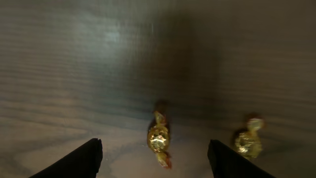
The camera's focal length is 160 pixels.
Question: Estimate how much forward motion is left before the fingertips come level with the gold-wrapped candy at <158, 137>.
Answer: The gold-wrapped candy at <158, 137> lies ahead of the gripper tips, along the gripper axis, by 2.9 cm.

